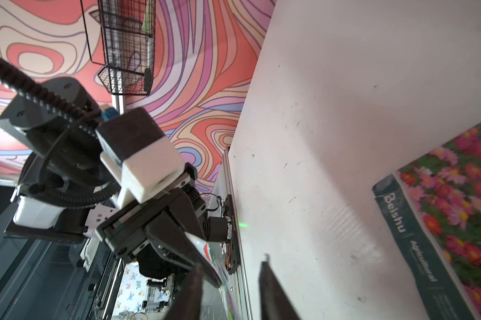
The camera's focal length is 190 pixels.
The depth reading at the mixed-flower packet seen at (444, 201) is 122 mm.
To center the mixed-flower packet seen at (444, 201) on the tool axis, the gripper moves 136 mm to the right and 14 mm up.
